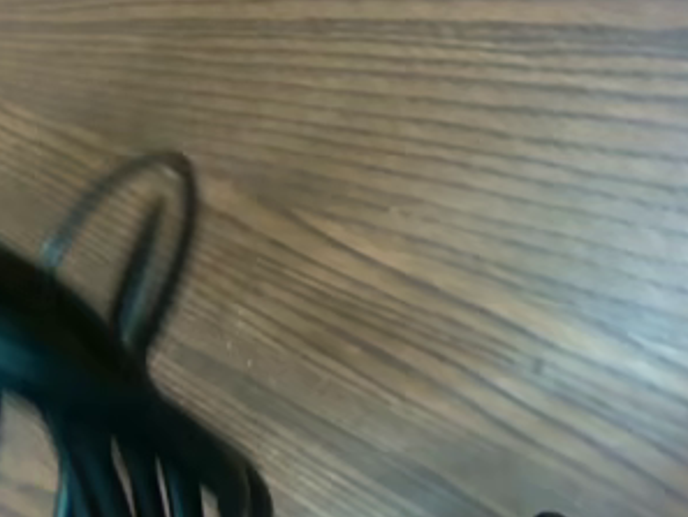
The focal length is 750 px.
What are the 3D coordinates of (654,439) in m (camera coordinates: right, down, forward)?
(0.097, 0.057, 0.249)

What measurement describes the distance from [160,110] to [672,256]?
0.230 meters

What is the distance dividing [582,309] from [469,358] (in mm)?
42

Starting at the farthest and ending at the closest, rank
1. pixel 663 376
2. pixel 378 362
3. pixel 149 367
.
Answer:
pixel 149 367, pixel 378 362, pixel 663 376

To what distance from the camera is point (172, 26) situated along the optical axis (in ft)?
1.185

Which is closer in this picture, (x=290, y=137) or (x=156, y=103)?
(x=290, y=137)

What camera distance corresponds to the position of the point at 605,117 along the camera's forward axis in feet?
0.884

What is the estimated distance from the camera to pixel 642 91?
0.871ft

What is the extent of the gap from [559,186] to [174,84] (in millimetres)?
186

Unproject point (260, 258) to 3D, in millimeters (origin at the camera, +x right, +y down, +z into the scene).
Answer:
(-36, 0, 322)

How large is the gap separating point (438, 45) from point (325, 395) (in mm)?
144

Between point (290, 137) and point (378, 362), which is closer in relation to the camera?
point (378, 362)

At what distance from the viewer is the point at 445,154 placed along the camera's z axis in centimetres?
29.2

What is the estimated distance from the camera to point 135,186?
35.7 cm

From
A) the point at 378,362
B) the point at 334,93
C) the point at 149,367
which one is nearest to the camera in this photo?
the point at 378,362

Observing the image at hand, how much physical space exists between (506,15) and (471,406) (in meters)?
0.145

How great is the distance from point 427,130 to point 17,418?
25.3 centimetres

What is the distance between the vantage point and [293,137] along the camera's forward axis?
0.322 m

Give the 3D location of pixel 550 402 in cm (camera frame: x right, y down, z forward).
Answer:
(6.9, 4.9, 26.4)

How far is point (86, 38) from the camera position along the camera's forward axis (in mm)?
387

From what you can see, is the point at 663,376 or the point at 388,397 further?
the point at 388,397

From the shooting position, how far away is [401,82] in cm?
30.4

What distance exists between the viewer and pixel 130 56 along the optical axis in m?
0.370
